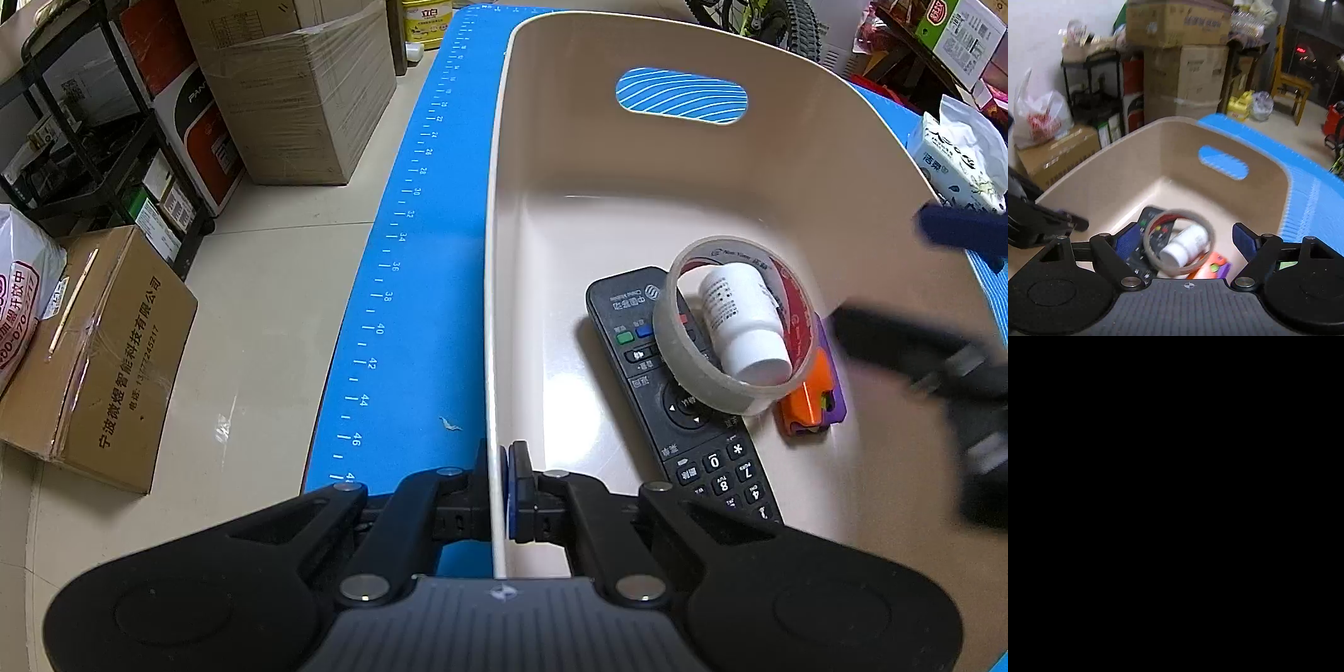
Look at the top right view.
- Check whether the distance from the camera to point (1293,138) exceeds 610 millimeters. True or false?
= true
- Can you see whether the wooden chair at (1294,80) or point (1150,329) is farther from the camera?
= wooden chair at (1294,80)
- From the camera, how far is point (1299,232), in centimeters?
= 27.4
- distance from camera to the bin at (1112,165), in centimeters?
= 23.9
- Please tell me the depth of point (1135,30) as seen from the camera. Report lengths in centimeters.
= 67.9
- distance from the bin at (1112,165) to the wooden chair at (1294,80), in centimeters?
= 191.5
